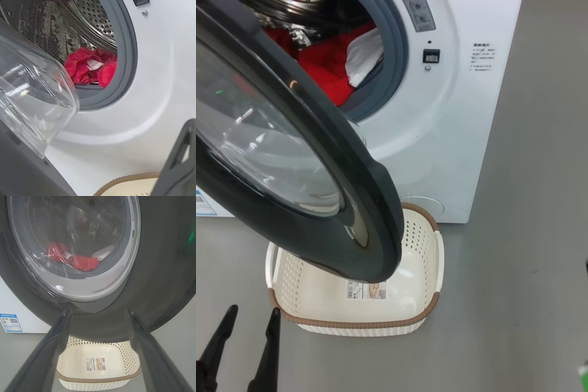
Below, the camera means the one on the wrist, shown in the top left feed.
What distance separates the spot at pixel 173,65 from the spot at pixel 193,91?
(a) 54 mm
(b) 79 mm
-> a
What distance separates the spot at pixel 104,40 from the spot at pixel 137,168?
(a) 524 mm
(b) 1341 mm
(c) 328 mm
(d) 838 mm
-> c
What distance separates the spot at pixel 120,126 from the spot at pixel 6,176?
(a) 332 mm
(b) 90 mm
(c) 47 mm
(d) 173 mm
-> a
